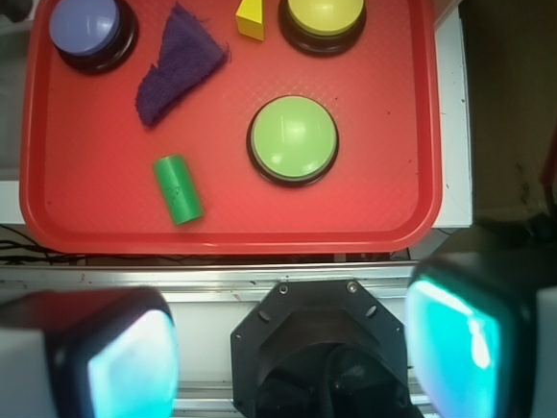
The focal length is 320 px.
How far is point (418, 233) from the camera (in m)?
0.291
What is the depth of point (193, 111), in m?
0.302
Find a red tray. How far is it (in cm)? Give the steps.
Pixel: (90, 192)
Edge pixels: (25, 106), (437, 106)
Size in the image = 437 - 25 = 412 px
Physical size ≈ 39.9 cm
Distance = focal length · physical size / size in the image = 320 · 39.9 / 412 = 31.0 cm
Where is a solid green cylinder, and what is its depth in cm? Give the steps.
Pixel: (171, 171)
Edge pixels: (165, 156), (189, 220)
Size in the image = √((189 - 165)² + (220 - 156)²) = 68 px
Physical size ≈ 5.9 cm
Distance = focal length · physical size / size in the image = 320 · 5.9 / 68 = 27.8 cm
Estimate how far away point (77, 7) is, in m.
0.275
